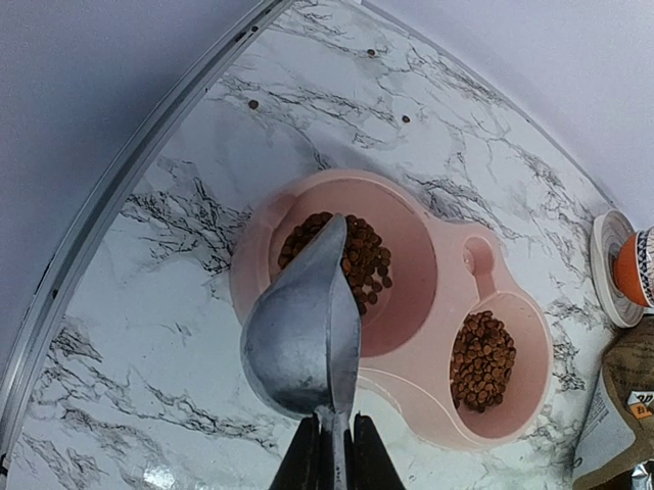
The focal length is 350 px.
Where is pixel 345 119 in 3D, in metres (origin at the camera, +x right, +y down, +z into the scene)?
(0.012, -0.125, 0.309)

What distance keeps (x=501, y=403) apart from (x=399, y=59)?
1.260ft

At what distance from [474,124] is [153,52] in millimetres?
349

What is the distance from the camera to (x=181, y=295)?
0.231m

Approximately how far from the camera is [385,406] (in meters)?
0.260

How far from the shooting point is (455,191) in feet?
1.094

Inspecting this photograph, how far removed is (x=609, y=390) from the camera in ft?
1.015

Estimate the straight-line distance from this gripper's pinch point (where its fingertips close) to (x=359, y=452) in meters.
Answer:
0.023

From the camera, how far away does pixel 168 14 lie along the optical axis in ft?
0.682

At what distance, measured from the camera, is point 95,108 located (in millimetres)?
188

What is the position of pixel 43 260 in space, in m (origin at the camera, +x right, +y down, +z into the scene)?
(-0.210, 0.006, 0.189)

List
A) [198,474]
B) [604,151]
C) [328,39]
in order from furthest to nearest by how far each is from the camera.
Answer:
[604,151] → [328,39] → [198,474]

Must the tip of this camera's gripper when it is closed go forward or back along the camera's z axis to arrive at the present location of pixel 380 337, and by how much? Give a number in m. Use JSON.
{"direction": "forward", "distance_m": 0.148}

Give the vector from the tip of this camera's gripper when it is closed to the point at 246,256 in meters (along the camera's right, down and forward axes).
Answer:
(-0.056, -0.050, 0.123)

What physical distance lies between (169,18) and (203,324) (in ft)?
0.799

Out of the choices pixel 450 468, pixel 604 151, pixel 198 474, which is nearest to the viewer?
pixel 198 474

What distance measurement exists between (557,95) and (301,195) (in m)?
0.425

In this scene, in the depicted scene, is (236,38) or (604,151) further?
(604,151)

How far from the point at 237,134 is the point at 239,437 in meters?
0.240

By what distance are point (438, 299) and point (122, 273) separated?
231mm

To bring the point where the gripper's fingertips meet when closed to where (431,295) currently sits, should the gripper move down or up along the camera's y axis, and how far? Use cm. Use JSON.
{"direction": "up", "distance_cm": 2.2}

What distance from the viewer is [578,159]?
45.3cm

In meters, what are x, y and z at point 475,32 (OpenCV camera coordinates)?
(0.190, -0.294, 0.370)

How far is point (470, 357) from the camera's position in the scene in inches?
10.66

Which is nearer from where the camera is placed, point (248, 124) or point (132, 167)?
point (132, 167)

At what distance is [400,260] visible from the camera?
10.83 inches

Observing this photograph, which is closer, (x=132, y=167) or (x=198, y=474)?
(x=198, y=474)
